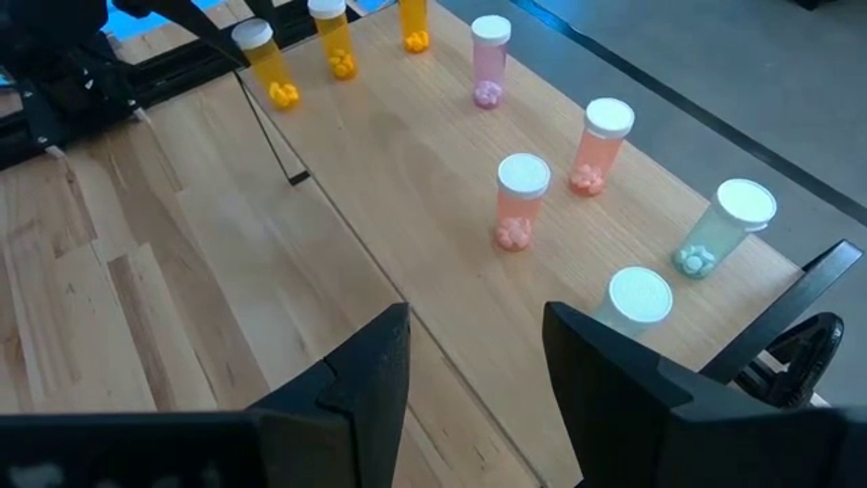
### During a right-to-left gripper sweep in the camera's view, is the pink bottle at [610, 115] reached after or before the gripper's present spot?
Before

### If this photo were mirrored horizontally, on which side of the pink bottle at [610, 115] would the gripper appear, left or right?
Right

